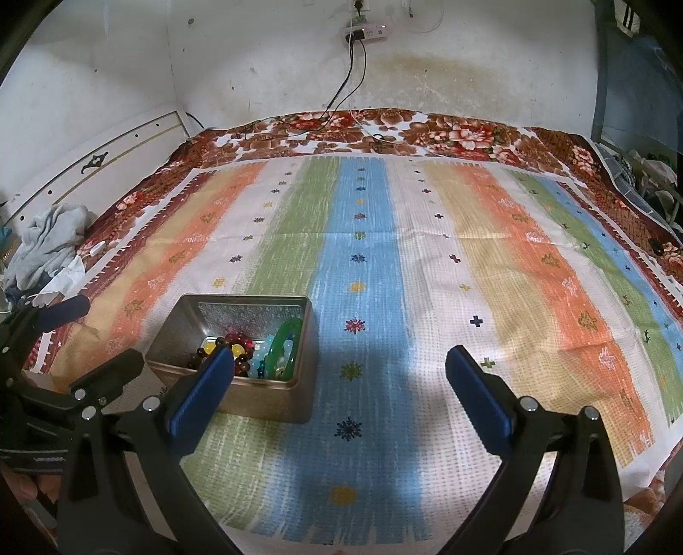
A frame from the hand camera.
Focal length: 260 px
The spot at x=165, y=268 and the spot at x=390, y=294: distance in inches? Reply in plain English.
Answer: Just about 14.7 in.
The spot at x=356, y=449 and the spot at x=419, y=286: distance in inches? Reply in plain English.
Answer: Just about 8.3 in.
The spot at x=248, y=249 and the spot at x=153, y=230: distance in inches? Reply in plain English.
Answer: Just about 12.2 in.
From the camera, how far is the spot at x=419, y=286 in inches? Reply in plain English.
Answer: Roughly 12.7 in.
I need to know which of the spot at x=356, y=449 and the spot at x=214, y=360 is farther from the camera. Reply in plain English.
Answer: I'd go with the spot at x=356, y=449.
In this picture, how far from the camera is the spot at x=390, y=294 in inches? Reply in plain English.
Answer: That's 12.5 in.
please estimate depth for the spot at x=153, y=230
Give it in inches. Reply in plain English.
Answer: Somewhere near 19.6 in.
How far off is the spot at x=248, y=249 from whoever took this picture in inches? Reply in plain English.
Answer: 16.0 in from the camera.
